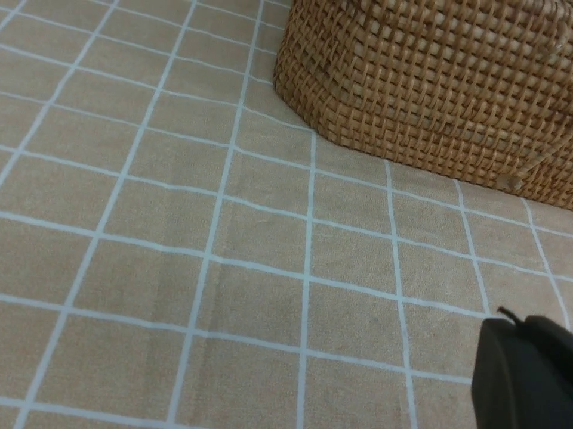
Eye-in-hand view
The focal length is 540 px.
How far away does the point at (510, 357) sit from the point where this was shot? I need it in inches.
3.6

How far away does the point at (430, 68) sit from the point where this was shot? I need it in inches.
11.3

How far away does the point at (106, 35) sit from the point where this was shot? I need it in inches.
13.6

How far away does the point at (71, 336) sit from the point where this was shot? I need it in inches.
8.1

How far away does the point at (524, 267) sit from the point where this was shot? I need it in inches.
12.0

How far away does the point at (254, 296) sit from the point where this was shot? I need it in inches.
9.4

